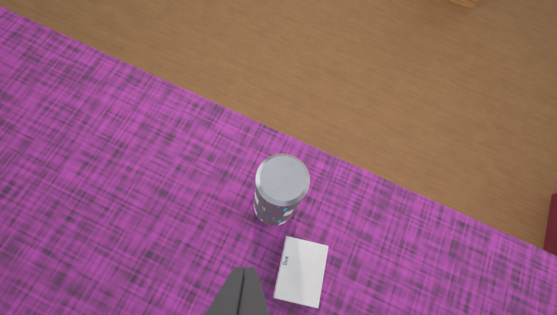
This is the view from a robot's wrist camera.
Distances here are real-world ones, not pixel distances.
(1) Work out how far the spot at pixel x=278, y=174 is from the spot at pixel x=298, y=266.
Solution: 14.8cm.
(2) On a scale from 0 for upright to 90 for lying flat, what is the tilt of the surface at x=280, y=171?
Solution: 90 deg.
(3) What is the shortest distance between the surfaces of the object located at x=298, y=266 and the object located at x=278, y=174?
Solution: 1.7cm.
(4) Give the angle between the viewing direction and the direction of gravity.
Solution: 20 deg.
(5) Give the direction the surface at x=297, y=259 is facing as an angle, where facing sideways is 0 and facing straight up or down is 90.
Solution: 90 deg.
